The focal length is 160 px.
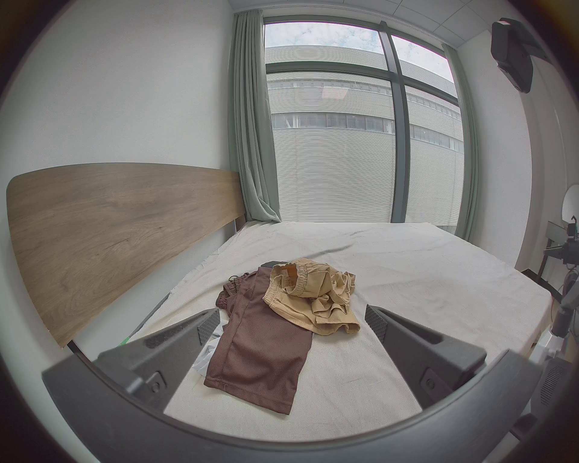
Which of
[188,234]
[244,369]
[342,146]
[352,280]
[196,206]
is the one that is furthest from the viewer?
[342,146]

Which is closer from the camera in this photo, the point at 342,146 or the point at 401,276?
the point at 401,276

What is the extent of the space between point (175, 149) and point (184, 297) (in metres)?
0.690

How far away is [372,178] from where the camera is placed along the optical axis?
4.716 ft

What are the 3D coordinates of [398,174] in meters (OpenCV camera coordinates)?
(1.150, -0.606, 1.373)

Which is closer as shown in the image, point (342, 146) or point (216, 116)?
point (216, 116)

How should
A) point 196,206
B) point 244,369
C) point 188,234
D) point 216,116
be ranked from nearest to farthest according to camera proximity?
point 244,369 < point 188,234 < point 196,206 < point 216,116

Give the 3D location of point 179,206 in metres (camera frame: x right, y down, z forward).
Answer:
(-0.494, -0.116, 0.617)

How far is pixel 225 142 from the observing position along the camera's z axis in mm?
1157

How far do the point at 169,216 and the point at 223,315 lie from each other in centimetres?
46.1

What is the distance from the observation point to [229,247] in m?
0.881

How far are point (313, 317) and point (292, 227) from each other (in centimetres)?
95.2

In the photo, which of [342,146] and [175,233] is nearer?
[175,233]

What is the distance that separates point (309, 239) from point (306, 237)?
3.2 centimetres

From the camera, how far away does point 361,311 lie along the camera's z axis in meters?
0.428

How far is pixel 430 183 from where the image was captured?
1.308m

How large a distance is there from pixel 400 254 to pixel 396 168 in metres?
1.141

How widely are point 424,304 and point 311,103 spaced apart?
173.5 centimetres

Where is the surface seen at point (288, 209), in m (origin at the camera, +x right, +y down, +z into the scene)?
(-0.005, -0.223, 1.515)

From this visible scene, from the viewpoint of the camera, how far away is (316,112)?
1266 mm

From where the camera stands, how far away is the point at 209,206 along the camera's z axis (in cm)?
87.4

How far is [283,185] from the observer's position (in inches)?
57.32

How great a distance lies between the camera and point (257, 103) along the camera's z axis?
110.3 cm
